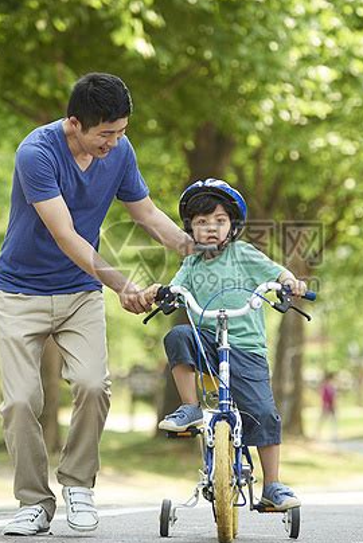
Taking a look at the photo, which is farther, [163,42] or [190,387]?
[163,42]

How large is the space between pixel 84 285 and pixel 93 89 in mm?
1221

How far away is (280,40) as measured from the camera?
34389mm

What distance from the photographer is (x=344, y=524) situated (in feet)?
62.0

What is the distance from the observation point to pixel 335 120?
4448cm

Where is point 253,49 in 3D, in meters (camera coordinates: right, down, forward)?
(0.77, -2.38, 34.64)

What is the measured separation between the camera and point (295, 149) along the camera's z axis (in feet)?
144

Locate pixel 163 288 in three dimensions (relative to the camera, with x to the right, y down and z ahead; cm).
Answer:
(-9, 8, 1524)

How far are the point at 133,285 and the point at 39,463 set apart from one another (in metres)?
1.05

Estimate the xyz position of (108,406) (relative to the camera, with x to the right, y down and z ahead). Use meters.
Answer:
(-0.36, 0.66, 15.80)

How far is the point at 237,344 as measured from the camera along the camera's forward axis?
15.7 m

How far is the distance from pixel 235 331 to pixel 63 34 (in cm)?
2398

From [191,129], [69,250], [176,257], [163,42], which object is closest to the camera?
[69,250]

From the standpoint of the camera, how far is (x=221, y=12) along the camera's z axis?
34.5 meters

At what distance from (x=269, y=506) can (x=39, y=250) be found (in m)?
1.67

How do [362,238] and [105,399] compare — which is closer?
[105,399]

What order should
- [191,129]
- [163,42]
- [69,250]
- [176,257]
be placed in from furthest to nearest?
[176,257] > [191,129] > [163,42] > [69,250]

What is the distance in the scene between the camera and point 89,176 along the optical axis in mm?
15690

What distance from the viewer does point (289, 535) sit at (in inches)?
639

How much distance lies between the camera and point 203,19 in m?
35.1

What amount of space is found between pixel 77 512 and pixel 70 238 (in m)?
1.47

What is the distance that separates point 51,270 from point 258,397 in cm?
118

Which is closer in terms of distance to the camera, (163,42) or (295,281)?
(295,281)
